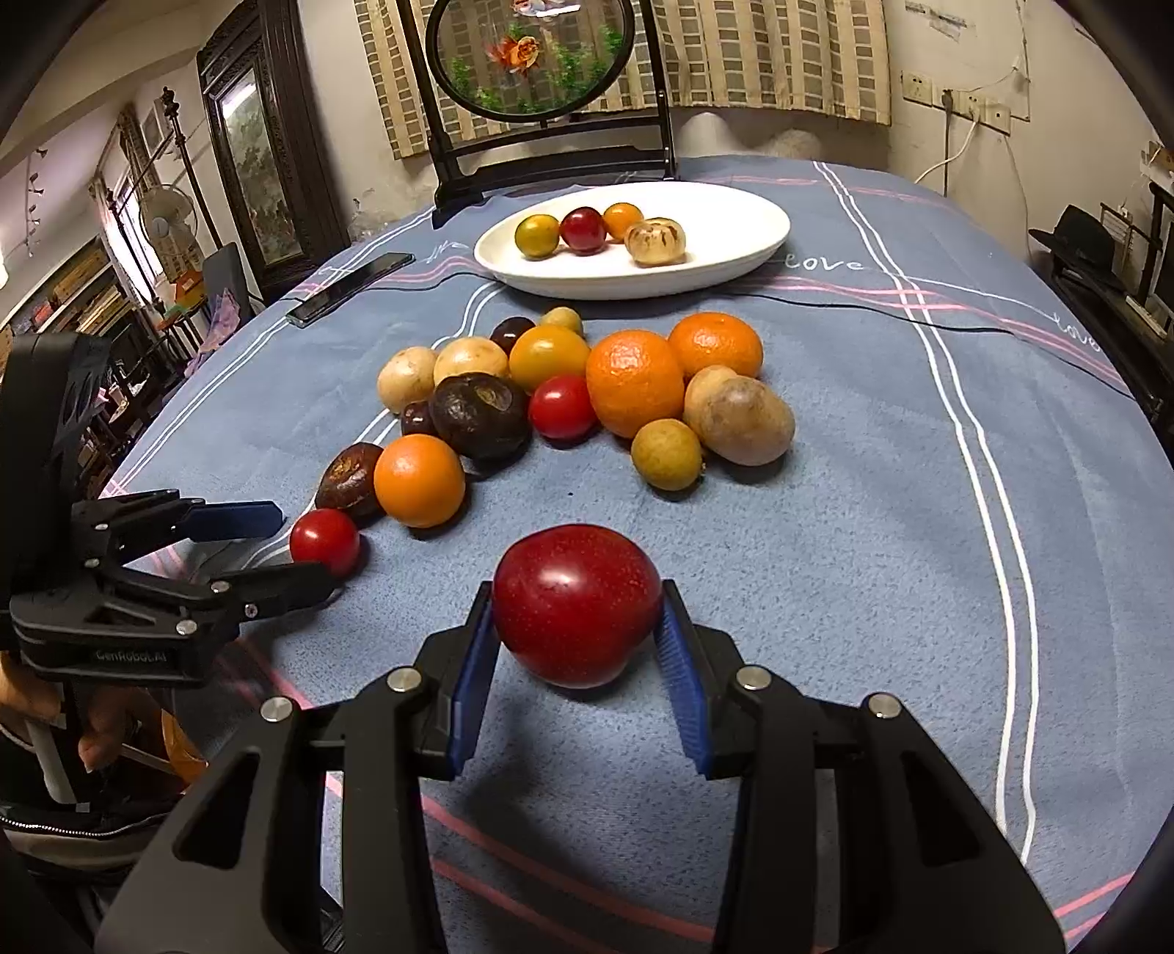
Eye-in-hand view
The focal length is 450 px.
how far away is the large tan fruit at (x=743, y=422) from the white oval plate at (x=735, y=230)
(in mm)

Roughly 270 millimetres.

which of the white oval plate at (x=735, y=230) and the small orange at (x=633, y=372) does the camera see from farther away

The white oval plate.

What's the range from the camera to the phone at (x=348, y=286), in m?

Roughly 0.431 metres.

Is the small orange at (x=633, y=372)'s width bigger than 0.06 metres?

No.

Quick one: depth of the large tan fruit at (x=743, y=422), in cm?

Roughly 14.7 centimetres.

